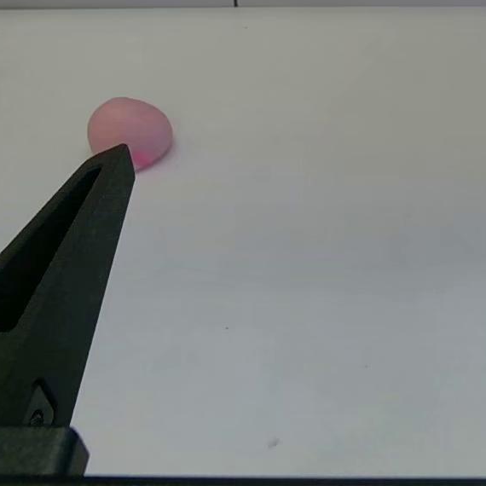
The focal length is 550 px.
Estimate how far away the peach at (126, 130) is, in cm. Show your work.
True span ≈ 6.2 cm
Edges: (91, 116), (170, 148)
Apparent span = √((170 − 91)² + (148 − 116)²) = 85 px
Depth = focal length × true span / apparent span = 550 × 6.2 / 85 = 40.1 cm
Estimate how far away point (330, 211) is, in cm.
39.3
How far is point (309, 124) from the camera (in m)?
0.482
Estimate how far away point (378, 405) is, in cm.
28.1
